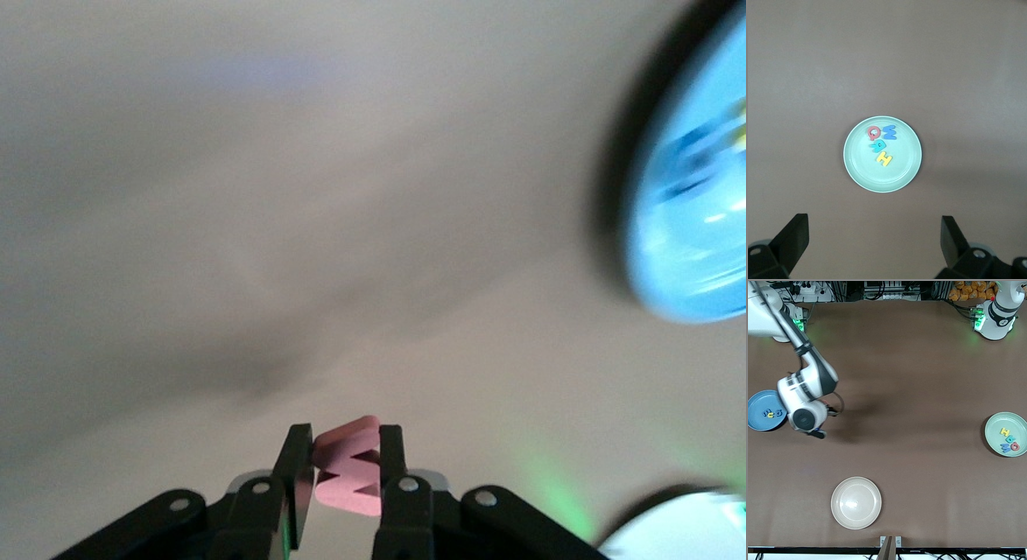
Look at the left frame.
Operator: Camera-to-pink w-shaped letter at pixel (346, 473) range in cm? Leave out the unit.
Robot: 15
Operator: Camera-to-surface at (378, 98) range in cm? Leave out the unit.
Robot: 16
Operator: Camera-to-surface at (503, 480) range in cm? Leave out the unit.
Robot: 35
Operator: Camera-to-surface at (678, 397) range in cm? Leave out the unit.
Robot: 36
Operator: Camera-to-surface at (453, 388) range in cm? Leave out the unit.
Robot: 27
Operator: Camera-to-surface at (713, 460) range in cm? Leave out the unit.
Robot: 45
Operator: Depth to the surface at (585, 417), please. (in cm) Leave out the unit.
Robot: 33
